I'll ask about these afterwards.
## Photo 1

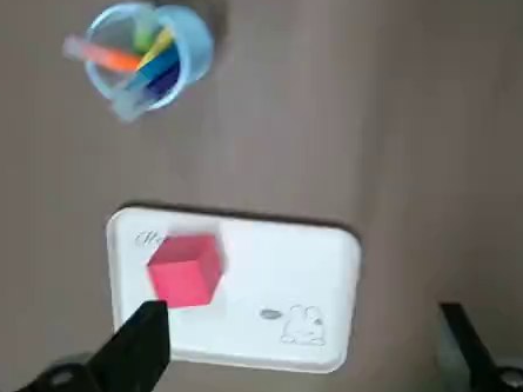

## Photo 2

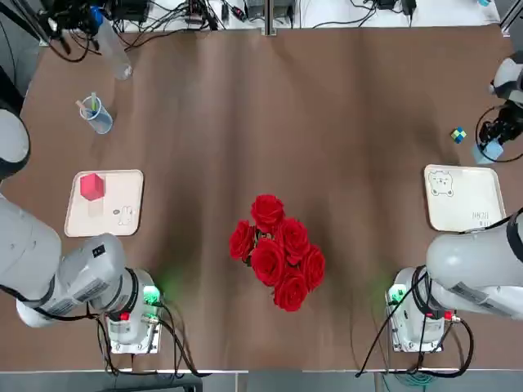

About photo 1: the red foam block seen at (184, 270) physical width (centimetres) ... 9
